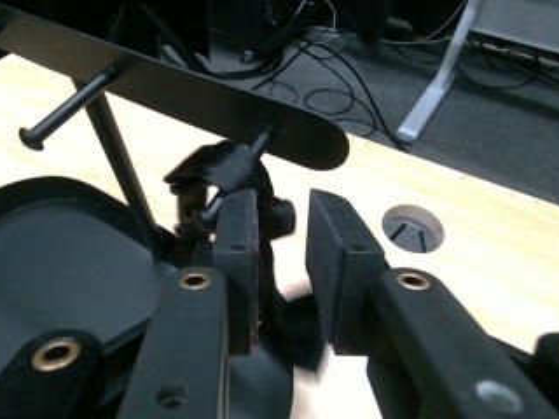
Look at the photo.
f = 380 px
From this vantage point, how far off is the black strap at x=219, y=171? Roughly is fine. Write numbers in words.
one hundred ten millimetres

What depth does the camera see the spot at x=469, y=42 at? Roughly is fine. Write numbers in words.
one thousand seven hundred eighty-one millimetres

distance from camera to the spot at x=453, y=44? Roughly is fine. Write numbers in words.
one thousand three hundred eighty millimetres

